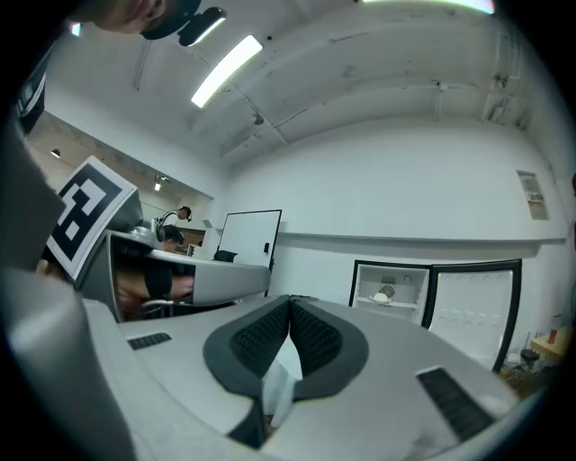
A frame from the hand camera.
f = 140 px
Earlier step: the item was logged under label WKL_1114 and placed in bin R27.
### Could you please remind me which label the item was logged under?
WKL_1114

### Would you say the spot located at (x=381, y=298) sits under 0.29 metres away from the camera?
No.

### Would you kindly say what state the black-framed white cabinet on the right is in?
Its door is open.

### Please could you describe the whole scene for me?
This is a wide fisheye view of a white room with a high ceiling and bright strip lights, with the dark gripper fingers at the bottom centre. On the left there is a black-and-white square marker and a person by a desk, with a whiteboard further back. On the right, a white cabinet with black edging stands against the wall.

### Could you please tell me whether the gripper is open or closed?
The gripper's fingers look closed or nearly closed, with their tips close together.

